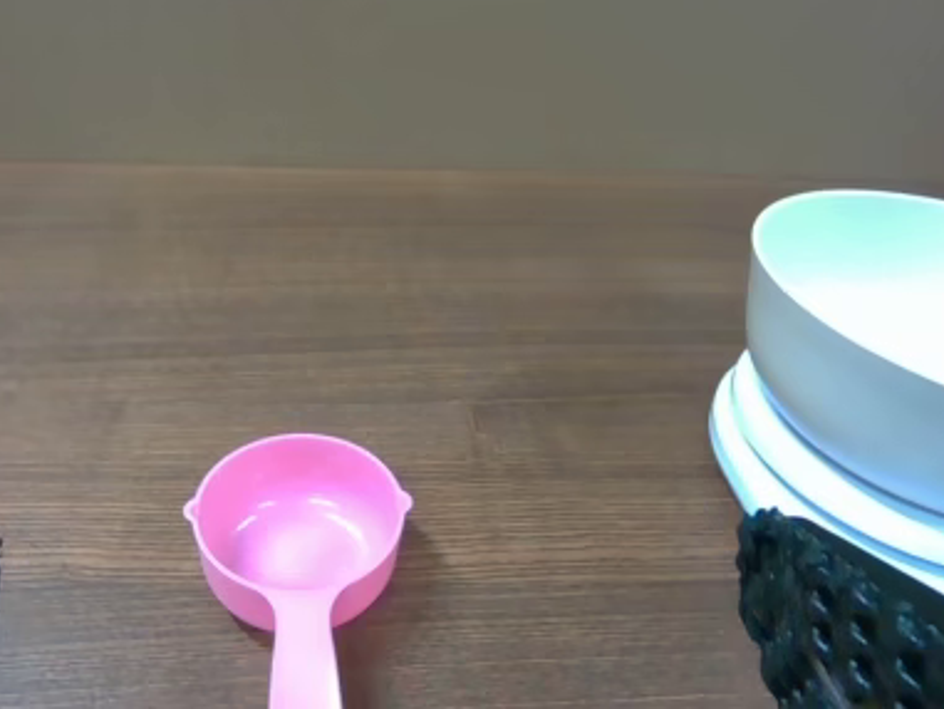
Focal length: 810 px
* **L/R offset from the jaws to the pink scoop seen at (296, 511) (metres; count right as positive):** -0.035
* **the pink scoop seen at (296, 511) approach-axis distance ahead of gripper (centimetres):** 16.5
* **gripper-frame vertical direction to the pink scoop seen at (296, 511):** down
